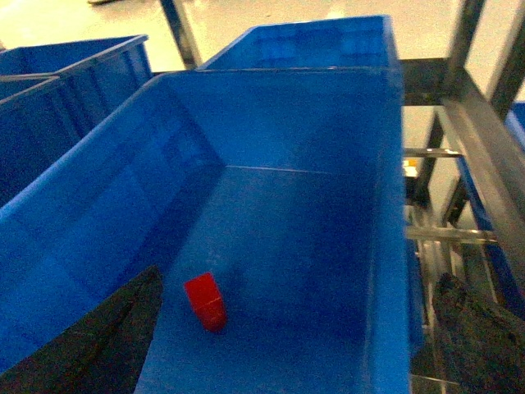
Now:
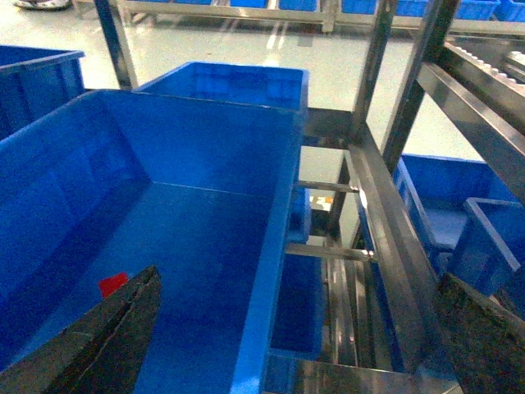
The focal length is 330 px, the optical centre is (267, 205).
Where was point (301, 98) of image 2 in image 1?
[387, 51]
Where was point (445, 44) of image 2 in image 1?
out of view
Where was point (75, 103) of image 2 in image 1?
[141, 92]
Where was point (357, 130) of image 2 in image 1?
[453, 80]
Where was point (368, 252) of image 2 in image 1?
[484, 233]
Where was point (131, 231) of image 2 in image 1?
[211, 223]
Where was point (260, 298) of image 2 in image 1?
[390, 341]
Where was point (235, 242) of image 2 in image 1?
[323, 230]
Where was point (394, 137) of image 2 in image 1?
[507, 82]
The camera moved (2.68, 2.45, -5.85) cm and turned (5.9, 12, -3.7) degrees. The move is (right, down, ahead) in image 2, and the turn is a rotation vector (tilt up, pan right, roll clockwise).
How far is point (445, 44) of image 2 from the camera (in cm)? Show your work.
Same point in image 1: out of view, so can't triangulate
Depth by eye ≈ 73.8 cm
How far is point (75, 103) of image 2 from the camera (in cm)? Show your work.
Same point in image 1: (141, 92)
Lens distortion: small
Corrected for the turn = (141, 92) rotated by (-5.9, -12, 3.7) degrees = (67, 108)
Parallax in x = 67 - 75 = -8 px, too small to triangulate
Depth by eye ≈ 45.7 cm
